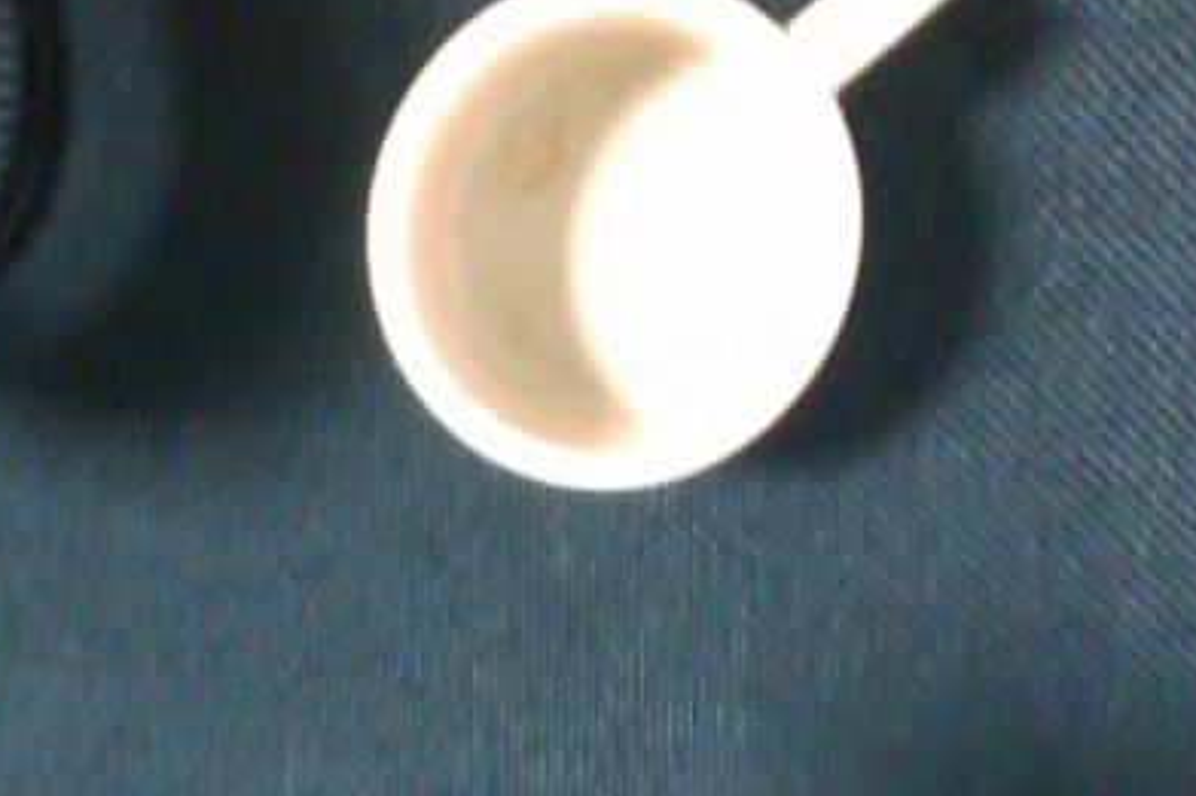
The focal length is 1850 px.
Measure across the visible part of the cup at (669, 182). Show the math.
Real size ≈ 5.3 cm
Opposite edges: (407, 91), (857, 247)
Apparent size = √((857 - 407)² + (247 - 91)²) = 476 px
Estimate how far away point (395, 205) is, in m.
0.213
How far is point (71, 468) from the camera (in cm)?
26.3
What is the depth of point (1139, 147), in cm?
23.8
